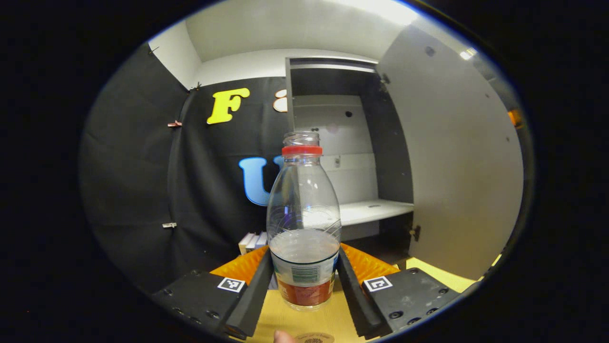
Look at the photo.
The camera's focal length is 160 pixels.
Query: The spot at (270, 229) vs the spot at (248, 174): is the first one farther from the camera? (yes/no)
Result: no
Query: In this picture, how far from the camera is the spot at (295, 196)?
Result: approximately 0.104 m
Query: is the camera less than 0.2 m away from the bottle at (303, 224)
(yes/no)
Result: yes
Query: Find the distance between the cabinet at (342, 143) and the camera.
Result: approximately 0.704 m
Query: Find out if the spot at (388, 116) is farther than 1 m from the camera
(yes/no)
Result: no
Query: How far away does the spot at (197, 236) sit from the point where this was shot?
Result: approximately 0.682 m
